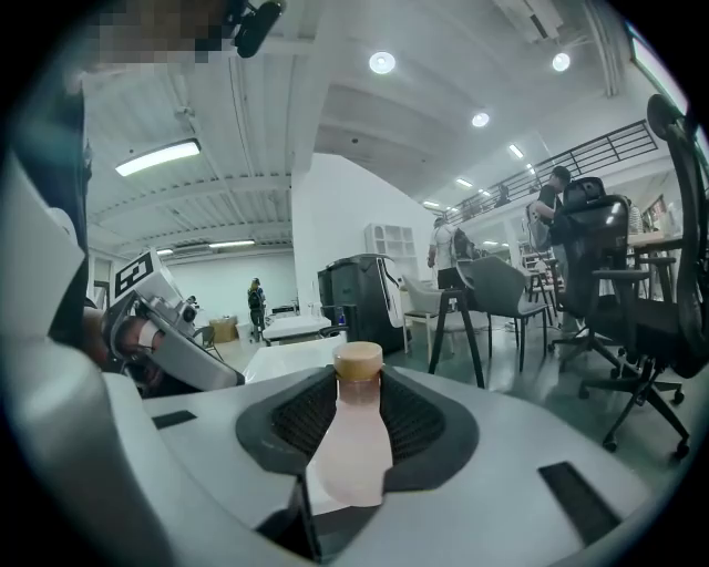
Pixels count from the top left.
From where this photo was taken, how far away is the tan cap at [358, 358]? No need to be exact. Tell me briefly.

The tan cap at [358, 358] sits about 0.1 metres away.

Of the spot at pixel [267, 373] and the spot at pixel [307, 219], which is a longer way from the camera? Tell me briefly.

the spot at pixel [307, 219]

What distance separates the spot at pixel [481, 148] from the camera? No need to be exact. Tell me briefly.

Estimated at 4.1 metres.

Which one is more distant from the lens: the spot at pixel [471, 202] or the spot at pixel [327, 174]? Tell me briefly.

The more distant is the spot at pixel [471, 202].

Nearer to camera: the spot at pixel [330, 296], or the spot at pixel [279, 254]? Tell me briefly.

Should be the spot at pixel [330, 296].

